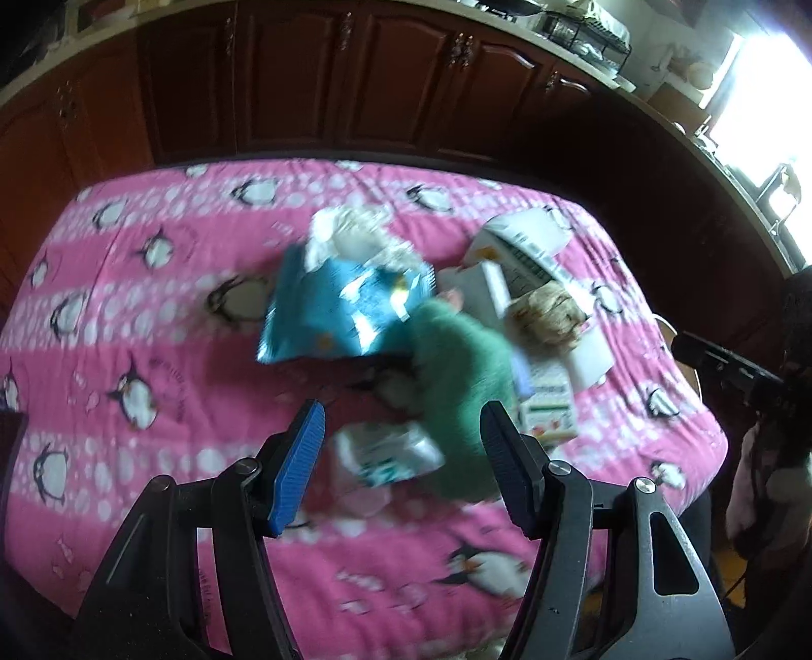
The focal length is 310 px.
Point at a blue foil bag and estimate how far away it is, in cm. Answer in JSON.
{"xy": [345, 308], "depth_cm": 18.3}
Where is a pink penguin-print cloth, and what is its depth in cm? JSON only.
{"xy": [184, 384], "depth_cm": 17.8}
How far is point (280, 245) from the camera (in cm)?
25.3
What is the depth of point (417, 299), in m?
0.23
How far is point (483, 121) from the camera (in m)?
1.09
